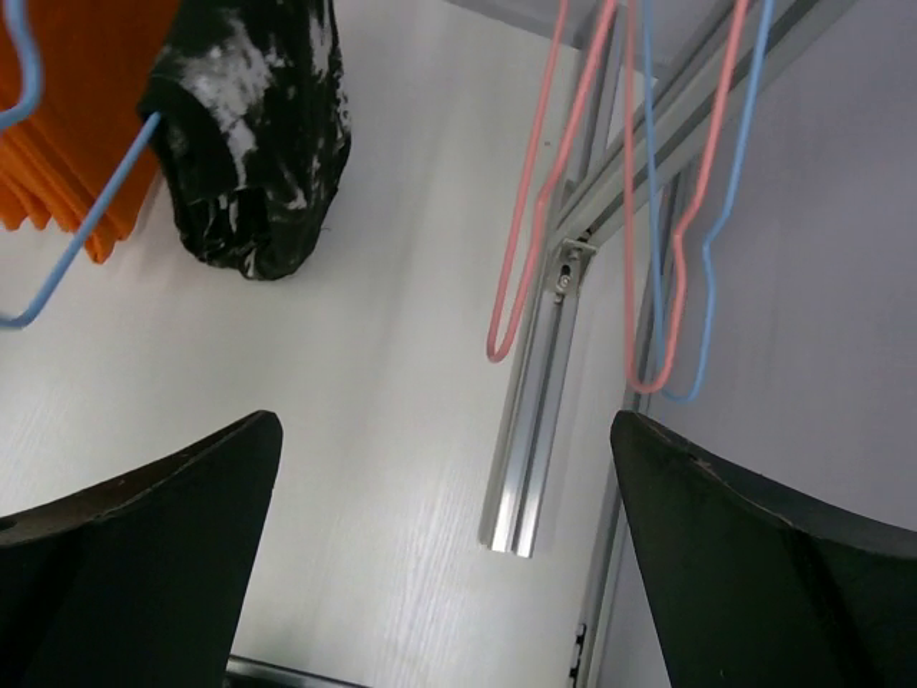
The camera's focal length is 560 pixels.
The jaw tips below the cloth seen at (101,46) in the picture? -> yes
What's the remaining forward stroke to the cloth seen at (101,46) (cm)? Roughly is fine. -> 31 cm
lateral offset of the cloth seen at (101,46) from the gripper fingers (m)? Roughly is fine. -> left: 0.23 m
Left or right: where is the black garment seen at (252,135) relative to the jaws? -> left
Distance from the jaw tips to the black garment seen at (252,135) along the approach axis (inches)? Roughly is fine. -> 7 in
